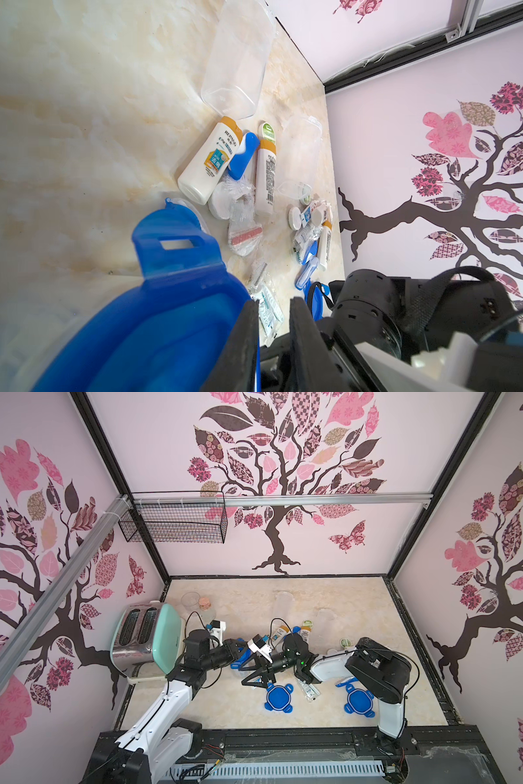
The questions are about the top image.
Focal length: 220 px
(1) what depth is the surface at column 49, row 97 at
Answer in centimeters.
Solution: 16.4 centimeters
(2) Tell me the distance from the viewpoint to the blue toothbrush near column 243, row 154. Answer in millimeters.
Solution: 328 millimeters
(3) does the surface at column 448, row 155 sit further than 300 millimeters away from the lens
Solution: yes
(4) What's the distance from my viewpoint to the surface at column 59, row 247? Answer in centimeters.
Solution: 16.2 centimeters
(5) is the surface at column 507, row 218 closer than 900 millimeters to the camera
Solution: yes
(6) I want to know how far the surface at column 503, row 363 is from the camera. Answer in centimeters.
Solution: 8.3 centimeters
